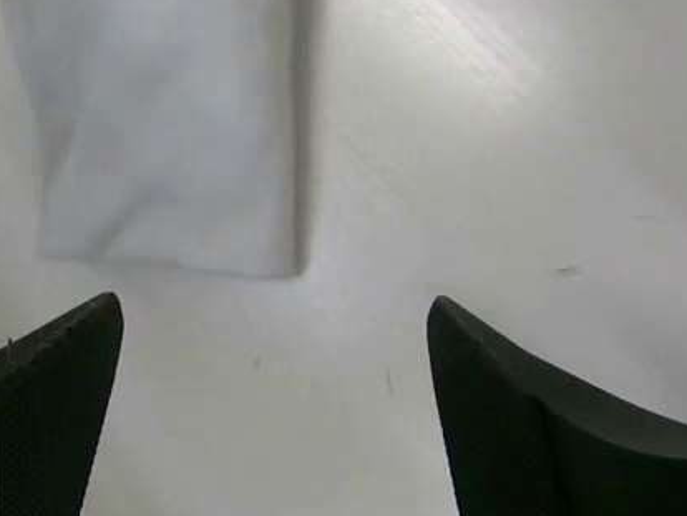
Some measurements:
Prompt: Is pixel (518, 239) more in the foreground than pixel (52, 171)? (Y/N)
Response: Y

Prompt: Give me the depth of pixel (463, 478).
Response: 0.121 m

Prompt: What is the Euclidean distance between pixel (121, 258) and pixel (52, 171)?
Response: 0.070 m

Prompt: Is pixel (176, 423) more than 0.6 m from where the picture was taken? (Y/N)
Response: N

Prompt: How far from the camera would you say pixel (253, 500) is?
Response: 0.357 m

